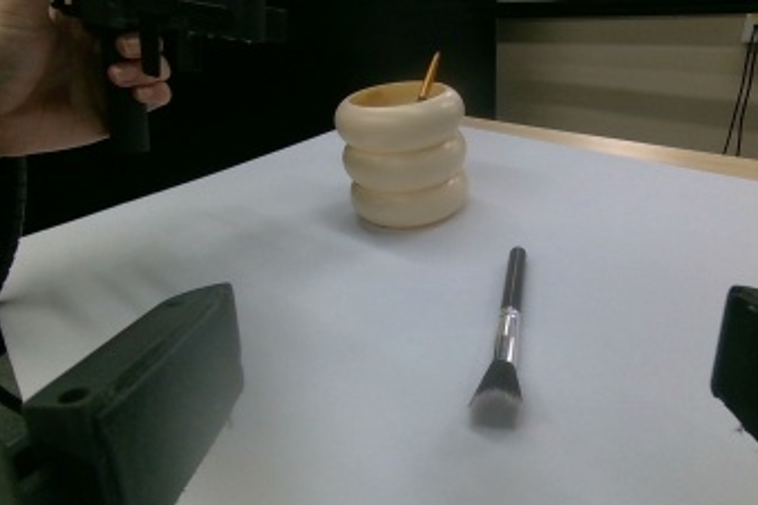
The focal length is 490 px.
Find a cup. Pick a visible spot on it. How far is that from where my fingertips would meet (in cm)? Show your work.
Where the fingertips would meet: at (469, 295), depth ≈ 11.2 cm
Cup: at (401, 132), depth ≈ 34.9 cm
Forward = object depth - fingertip depth = 34.9 - 11.2 = 23.7 cm
Right of the fingertips ≈ -3.0 cm
Down from the fingertips ≈ -10.3 cm
Total distance = √(forward² + right² + down²) = √(23.7² + (-3.0)² + (-10.3)²) = 26.0 cm
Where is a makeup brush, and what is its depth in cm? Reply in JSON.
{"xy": [495, 401], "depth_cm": 23.4}
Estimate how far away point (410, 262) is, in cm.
35.5
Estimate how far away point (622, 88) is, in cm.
149.5
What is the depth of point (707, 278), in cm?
30.0
